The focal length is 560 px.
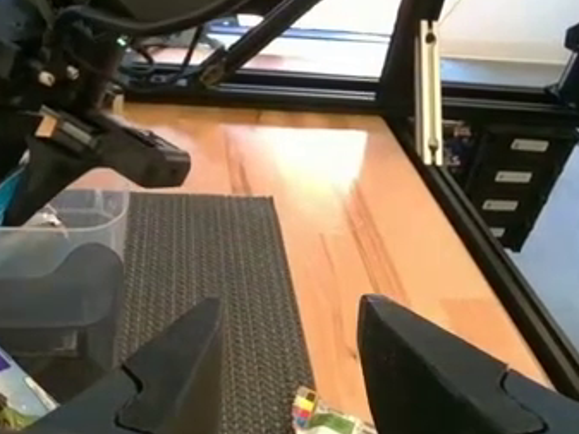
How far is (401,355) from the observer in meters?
0.085

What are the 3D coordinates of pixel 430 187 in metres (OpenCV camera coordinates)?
(0.134, -0.028, 0.558)

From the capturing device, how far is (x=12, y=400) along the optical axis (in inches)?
9.98

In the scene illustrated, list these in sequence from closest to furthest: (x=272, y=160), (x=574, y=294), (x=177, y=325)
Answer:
(x=177, y=325), (x=272, y=160), (x=574, y=294)

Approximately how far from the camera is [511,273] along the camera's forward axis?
17.83 inches

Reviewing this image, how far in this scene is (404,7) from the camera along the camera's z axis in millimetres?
610

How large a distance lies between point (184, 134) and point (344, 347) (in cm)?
29.7

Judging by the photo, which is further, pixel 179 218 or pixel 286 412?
pixel 179 218

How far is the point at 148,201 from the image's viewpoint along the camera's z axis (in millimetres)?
459

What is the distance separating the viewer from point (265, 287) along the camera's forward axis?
39.7 centimetres

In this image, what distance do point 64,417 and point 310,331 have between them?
31.6 cm

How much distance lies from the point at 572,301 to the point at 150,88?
174.0 centimetres

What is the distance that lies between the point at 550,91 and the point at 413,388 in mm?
748

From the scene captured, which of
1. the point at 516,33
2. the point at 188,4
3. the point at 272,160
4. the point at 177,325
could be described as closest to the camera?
the point at 177,325

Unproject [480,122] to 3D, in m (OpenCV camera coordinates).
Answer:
(0.225, -0.113, 0.699)

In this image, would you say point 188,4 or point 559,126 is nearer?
point 188,4

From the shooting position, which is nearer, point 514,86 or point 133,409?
point 133,409

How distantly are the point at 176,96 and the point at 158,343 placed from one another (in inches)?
22.31

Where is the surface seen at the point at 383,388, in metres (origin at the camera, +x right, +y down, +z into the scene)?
(0.015, 0.028, 0.092)

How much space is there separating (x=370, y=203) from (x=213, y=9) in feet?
0.969

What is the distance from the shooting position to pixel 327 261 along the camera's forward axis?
434 mm

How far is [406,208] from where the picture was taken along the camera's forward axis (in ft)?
1.692

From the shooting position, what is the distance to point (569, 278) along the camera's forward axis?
200.9 cm
